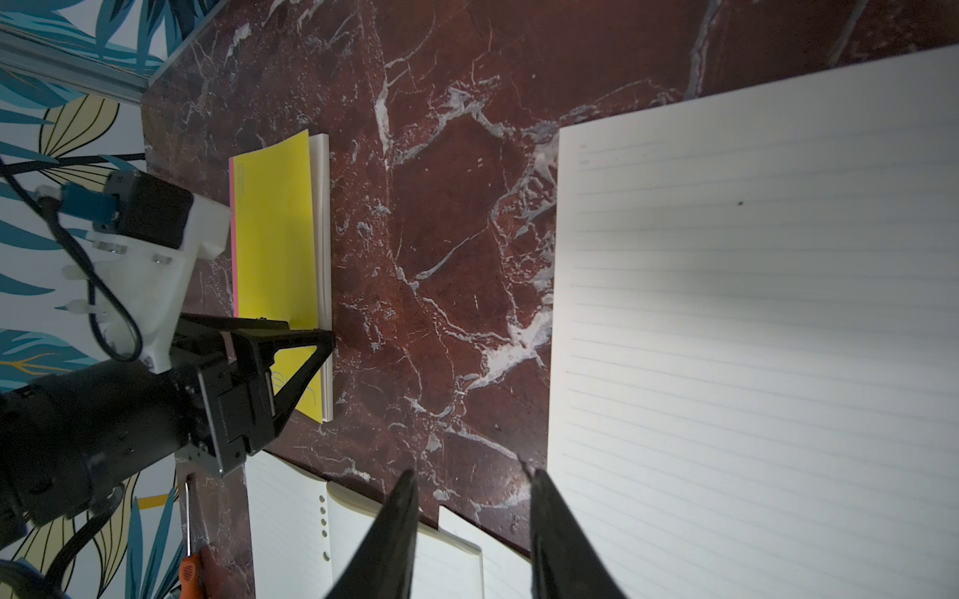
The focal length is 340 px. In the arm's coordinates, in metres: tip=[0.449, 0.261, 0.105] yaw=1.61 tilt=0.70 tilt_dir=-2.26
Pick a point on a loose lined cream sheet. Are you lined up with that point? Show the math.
Loose lined cream sheet: pixel (751, 310)
Where the gripper would land if lowered straight down: (565, 401)
Error right in the image ≈ 0.071 m
Error up in the image ≈ 0.045 m
Image right, in the arm's axes = (cos(yaw), sin(yaw)) = (cos(1.61), sin(1.61)) = (-0.039, 0.999)
Image up, in the arm's axes = (-sin(yaw), cos(yaw)) = (-0.999, -0.039)
Move = error right × image right + error up × image up = 0.071 × (-0.039, 0.999) + 0.045 × (-0.999, -0.039) = (-0.048, 0.069) m
Target = tip + move = (0.449, 0.261) + (-0.048, 0.069) = (0.401, 0.330) m
Distance to move = √((-0.048)² + 0.069²) = 0.084 m
Lined up (within 0.02 m)? 0.084 ≥ 0.02, so no
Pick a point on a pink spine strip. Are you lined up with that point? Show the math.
Pink spine strip: pixel (234, 270)
Where the gripper would land if lowered straight down: (565, 401)
Error right in the image ≈ -0.349 m
Error up in the image ≈ 0.067 m
Image right, in the arm's axes = (cos(yaw), sin(yaw)) = (cos(1.61), sin(1.61)) = (-0.039, 0.999)
Image up, in the arm's axes = (-sin(yaw), cos(yaw)) = (-0.999, -0.039)
Move = error right × image right + error up × image up = -0.349 × (-0.039, 0.999) + 0.067 × (-0.999, -0.039) = (-0.053, -0.351) m
Target = tip + move = (0.449, 0.261) + (-0.053, -0.351) = (0.396, -0.090) m
Distance to move = √((-0.053)² + (-0.351)²) = 0.355 m
Lined up (within 0.02 m)? 0.355 ≥ 0.02, so no
